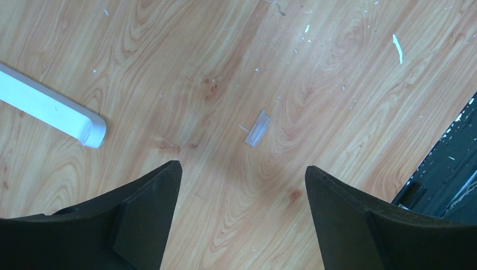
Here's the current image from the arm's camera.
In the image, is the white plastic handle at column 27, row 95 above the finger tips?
yes
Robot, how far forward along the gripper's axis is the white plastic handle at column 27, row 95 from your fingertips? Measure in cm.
approx. 11cm
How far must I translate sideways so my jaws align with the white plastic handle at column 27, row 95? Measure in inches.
left 9in
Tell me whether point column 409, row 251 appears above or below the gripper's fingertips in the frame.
below
